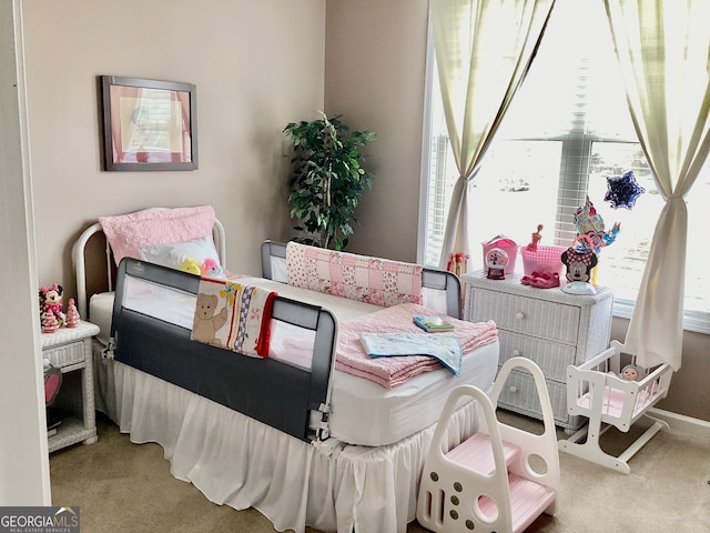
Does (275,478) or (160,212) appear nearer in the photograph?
(275,478)

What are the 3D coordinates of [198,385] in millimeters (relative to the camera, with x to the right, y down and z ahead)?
(-637, 484, 2607)

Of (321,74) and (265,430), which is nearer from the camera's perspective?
(265,430)

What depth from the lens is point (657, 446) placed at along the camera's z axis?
296cm

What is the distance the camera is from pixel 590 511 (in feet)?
7.97

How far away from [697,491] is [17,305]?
2825 millimetres

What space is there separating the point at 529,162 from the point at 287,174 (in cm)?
152

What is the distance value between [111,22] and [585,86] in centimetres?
236

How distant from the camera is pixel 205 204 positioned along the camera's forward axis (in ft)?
12.1

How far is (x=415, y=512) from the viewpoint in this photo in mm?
2326

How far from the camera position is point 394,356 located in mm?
2299

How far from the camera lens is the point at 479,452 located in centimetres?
238

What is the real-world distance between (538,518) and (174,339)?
1589 millimetres

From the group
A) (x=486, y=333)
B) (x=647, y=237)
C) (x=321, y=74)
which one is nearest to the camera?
(x=486, y=333)

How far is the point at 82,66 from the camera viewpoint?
9.97 feet

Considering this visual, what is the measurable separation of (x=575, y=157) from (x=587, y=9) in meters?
0.72

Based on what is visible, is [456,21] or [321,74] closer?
[456,21]

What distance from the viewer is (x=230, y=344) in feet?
7.98

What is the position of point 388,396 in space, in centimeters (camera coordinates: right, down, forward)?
(11, 43, 210)

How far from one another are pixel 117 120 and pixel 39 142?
40cm

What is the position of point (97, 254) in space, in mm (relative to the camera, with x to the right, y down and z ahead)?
(-1299, -59, 3238)

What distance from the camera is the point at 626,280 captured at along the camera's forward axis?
3.26 m

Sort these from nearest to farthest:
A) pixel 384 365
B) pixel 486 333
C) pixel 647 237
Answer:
1. pixel 384 365
2. pixel 486 333
3. pixel 647 237
